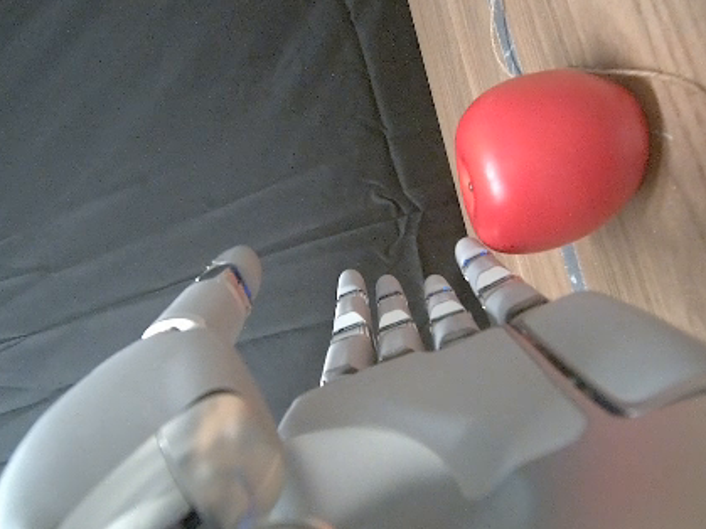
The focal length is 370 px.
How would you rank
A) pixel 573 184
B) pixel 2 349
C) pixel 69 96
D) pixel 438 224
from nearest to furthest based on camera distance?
pixel 573 184 < pixel 438 224 < pixel 2 349 < pixel 69 96

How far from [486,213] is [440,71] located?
1.198ft

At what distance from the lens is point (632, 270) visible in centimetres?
18.6

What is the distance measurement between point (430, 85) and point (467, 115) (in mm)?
410

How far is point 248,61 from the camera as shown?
23.57 inches

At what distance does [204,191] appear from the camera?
567mm

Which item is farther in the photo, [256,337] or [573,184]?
[256,337]

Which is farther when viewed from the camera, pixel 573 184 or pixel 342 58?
pixel 342 58

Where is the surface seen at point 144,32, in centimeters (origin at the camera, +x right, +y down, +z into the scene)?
(-36.2, -36.9, 64.5)

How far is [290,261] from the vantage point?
0.52 metres

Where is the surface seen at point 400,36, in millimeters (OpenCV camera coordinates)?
(70, -314, 564)

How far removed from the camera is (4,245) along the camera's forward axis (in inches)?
23.98

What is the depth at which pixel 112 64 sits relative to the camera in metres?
0.64

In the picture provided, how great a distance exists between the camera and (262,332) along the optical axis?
0.51 metres

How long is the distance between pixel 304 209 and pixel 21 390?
0.49 meters

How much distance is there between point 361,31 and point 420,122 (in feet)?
0.56

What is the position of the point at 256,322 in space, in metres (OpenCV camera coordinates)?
(-0.133, 0.074, 0.514)

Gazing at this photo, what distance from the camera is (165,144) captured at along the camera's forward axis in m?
0.59

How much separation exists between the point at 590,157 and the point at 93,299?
644 millimetres

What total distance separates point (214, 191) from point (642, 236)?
52.7cm

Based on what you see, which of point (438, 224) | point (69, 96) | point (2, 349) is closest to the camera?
point (438, 224)

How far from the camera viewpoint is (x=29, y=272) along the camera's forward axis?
1.938ft
